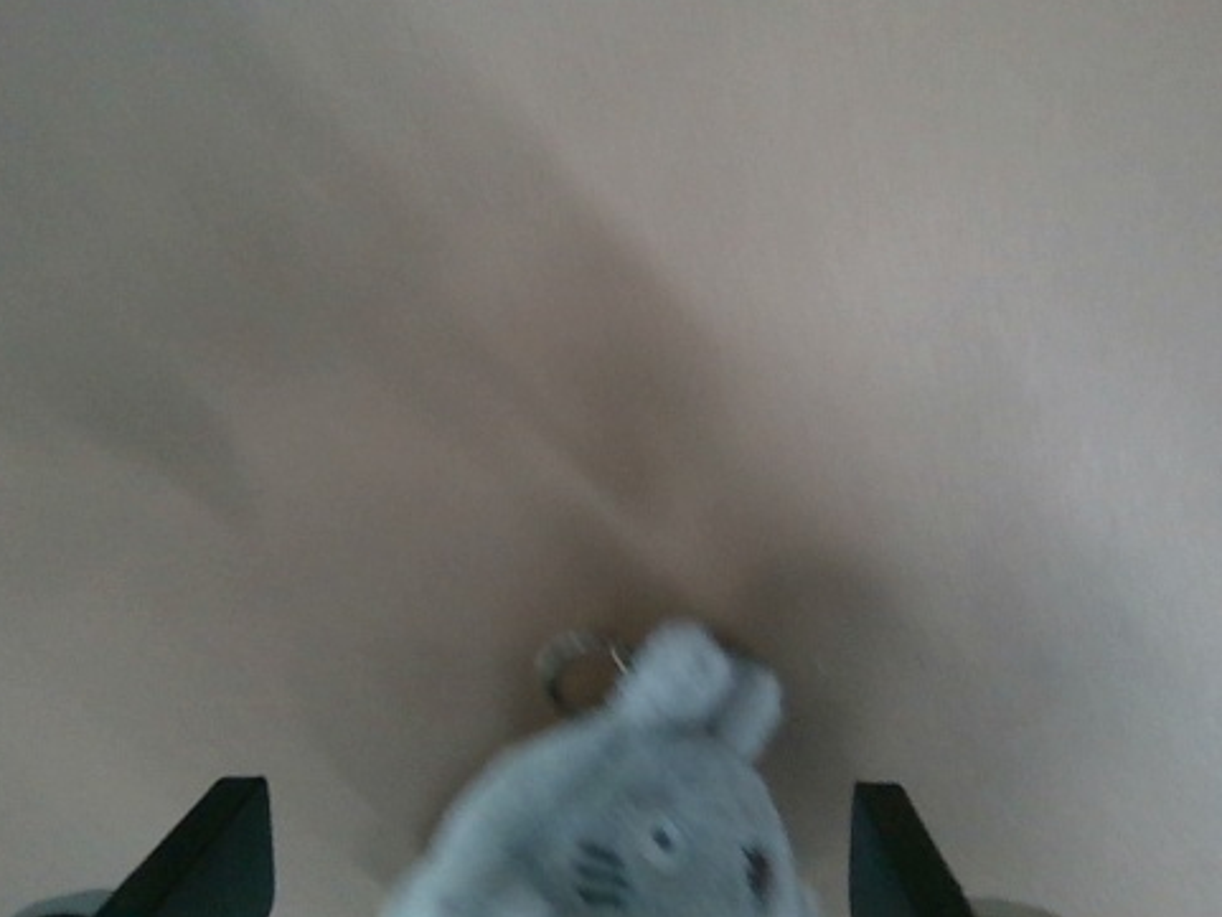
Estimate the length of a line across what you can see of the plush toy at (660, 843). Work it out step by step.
True size ≈ 7.3 cm
Opposite edges: (433, 843), (788, 843)
Apparent size = 788 - 433 = 355 px
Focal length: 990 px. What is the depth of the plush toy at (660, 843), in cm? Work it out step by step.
Distance = focal length · true size / apparent size = 990 · 7.3 / 355 = 20.4 cm
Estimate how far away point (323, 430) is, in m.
0.22
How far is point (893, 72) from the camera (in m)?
0.19
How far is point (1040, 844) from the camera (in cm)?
25.6
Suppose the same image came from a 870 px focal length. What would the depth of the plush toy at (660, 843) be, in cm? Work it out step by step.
Distance = focal length · true size / apparent size = 870 · 7.3 / 355 = 17.9 cm
